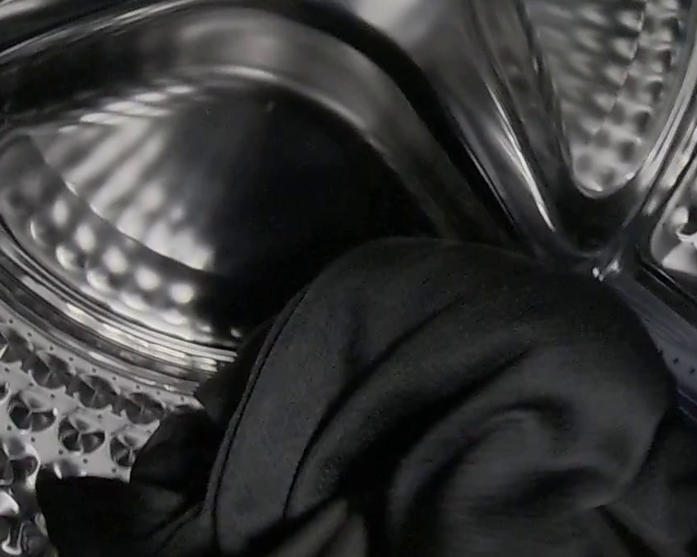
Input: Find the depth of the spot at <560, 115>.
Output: 20.1 centimetres.
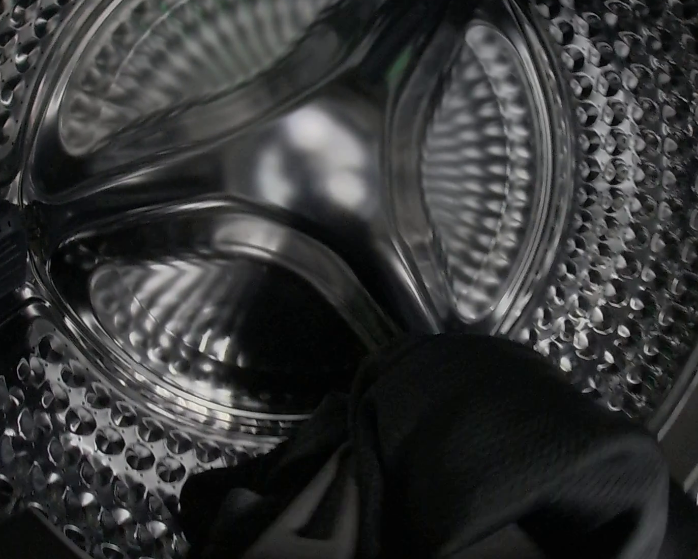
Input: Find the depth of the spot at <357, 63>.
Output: 14.2 centimetres.
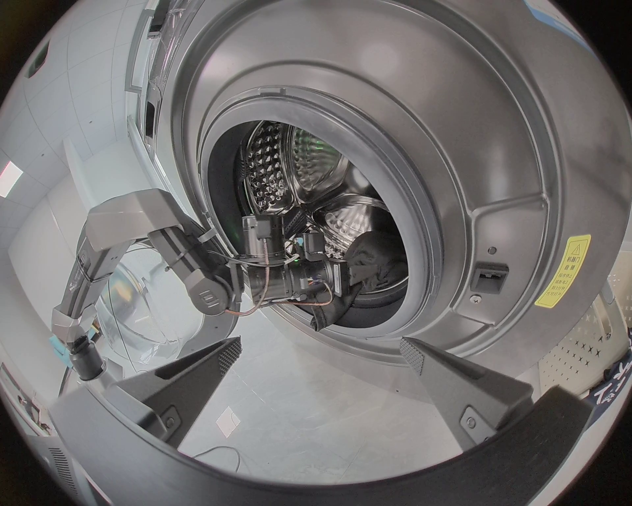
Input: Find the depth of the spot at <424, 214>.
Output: 7.7 centimetres.
